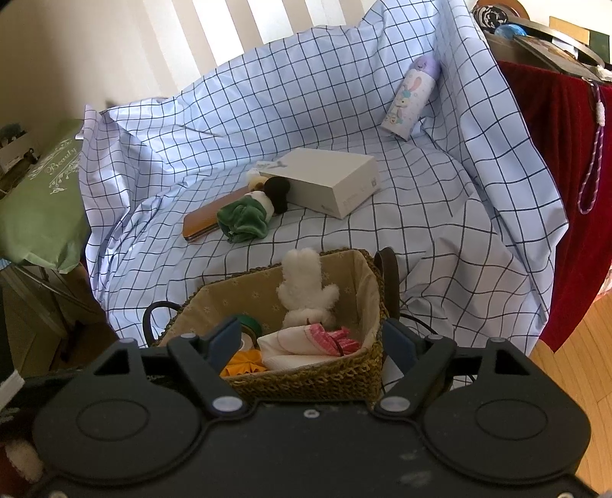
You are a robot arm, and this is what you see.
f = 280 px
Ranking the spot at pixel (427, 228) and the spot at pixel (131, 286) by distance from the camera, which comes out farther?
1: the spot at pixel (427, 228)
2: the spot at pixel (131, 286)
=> 2: the spot at pixel (131, 286)
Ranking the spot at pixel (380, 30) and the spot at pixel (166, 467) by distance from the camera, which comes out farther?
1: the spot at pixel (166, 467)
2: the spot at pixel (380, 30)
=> 2: the spot at pixel (380, 30)
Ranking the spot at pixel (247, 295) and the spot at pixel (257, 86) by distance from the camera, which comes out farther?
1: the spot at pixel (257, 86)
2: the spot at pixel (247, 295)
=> 1: the spot at pixel (257, 86)
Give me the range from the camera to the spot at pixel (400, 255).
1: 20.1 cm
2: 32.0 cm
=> 2: 32.0 cm
